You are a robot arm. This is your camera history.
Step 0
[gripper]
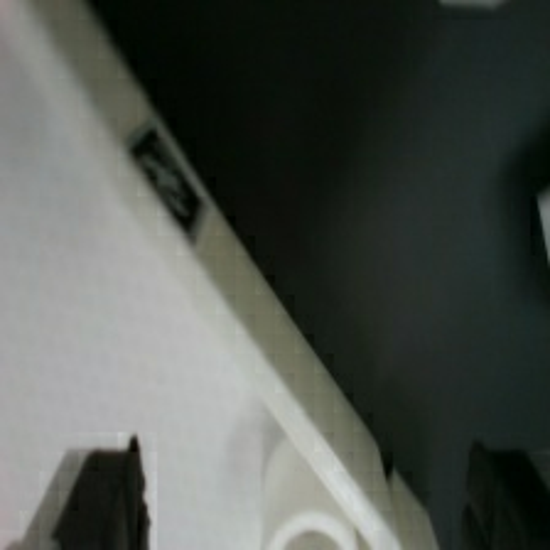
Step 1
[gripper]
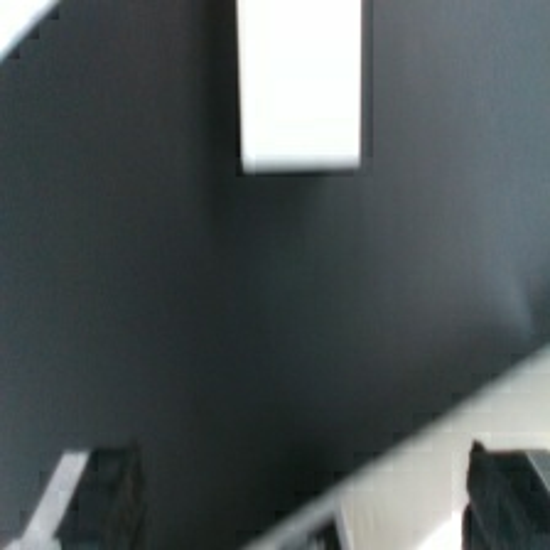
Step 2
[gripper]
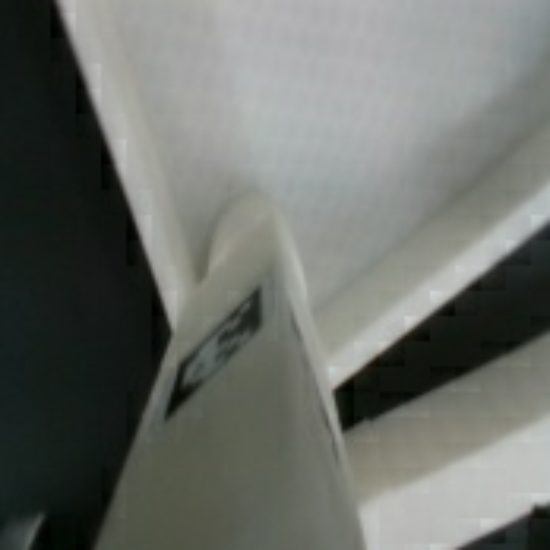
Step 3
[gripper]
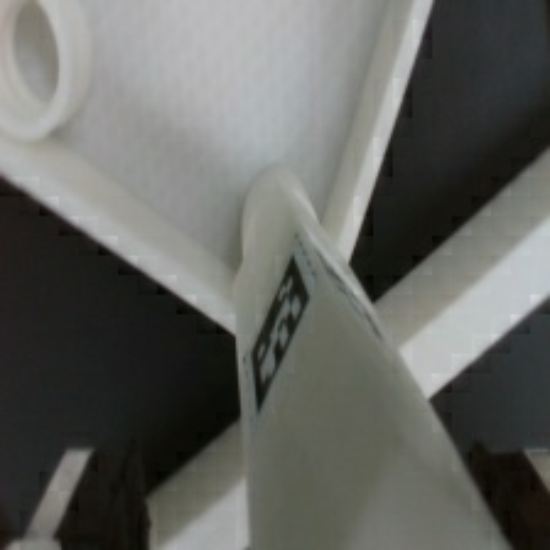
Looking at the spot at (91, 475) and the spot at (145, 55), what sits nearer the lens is the spot at (91, 475).
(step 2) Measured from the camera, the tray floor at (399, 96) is eighteen centimetres away.
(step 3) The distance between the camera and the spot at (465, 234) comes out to eighteen centimetres.
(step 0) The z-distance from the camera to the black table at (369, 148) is thirteen centimetres.
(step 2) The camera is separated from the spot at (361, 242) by nineteen centimetres.
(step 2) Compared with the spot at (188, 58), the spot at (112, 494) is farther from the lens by three centimetres.
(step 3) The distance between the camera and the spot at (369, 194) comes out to seventeen centimetres.
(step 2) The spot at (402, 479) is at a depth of eighteen centimetres.
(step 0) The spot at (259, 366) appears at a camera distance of eleven centimetres.
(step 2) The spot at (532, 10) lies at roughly eighteen centimetres from the camera.
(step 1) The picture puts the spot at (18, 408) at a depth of thirteen centimetres.
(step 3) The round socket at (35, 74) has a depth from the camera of sixteen centimetres.
